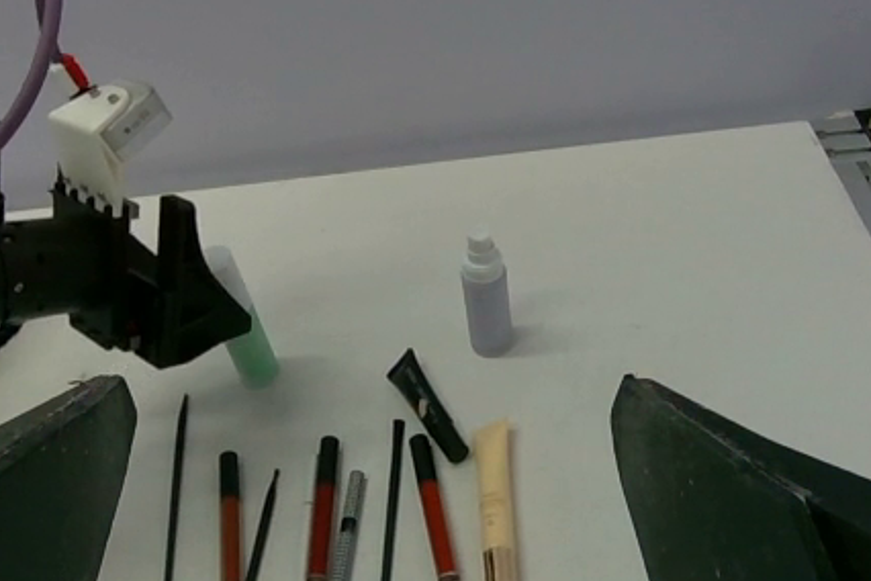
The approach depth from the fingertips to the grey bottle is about 0.27 meters.
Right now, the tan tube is 0.35 meters from the gripper tips.
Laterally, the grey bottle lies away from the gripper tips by 0.08 meters right.
